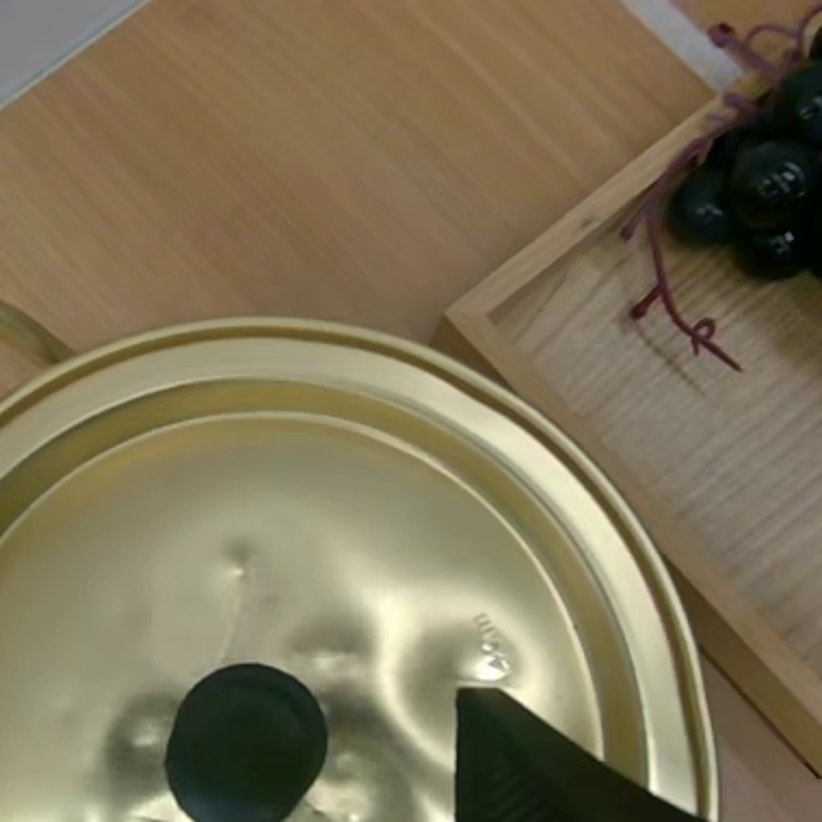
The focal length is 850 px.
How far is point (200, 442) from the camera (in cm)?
17.2
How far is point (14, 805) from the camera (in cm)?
15.8
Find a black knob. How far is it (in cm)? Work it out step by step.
Position in the image: (245, 749)
Opposite edges: (180, 707), (306, 791)
Span in pixels = √((306 − 180)² + (791 − 707)²) = 151 px
Actual span ≈ 2.4 cm
Distance from the camera = focal length × actual span / span in pixels = 850 × 2.4 / 151 = 13.5 cm
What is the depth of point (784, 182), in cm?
20.5
